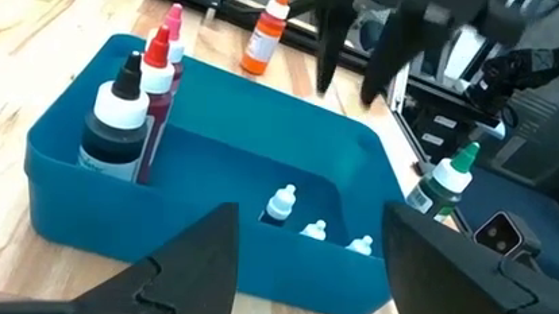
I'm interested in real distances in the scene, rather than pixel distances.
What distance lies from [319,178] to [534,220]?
3.922 feet

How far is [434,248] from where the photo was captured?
7.8 cm

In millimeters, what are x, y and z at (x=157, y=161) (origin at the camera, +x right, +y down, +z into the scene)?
(-102, 3, 364)

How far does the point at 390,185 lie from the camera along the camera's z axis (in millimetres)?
357

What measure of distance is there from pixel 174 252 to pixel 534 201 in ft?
5.543

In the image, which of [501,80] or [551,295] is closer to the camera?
[551,295]

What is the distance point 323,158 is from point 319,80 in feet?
0.439

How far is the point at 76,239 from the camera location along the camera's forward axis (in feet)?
0.847

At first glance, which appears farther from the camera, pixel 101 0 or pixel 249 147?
pixel 101 0

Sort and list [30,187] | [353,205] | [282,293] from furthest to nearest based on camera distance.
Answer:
[353,205]
[282,293]
[30,187]

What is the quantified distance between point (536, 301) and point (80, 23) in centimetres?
54.4

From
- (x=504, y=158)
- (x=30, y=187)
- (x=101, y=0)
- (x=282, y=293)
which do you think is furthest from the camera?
(x=504, y=158)

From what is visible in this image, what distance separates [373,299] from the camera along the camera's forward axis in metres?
0.293

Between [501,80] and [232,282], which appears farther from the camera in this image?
[501,80]

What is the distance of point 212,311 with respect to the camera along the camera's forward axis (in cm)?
8.1

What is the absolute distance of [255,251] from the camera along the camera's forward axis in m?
0.263

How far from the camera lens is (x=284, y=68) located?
65.9 cm

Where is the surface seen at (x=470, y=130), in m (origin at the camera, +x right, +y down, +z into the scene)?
(0.377, -0.054, 0.865)

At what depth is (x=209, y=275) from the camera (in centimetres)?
7.7

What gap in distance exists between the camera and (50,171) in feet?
0.738

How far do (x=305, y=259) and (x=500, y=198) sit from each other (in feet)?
4.323

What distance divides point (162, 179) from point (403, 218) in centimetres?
28.0

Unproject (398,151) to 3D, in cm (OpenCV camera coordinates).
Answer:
(16.1, -0.8, 59.0)
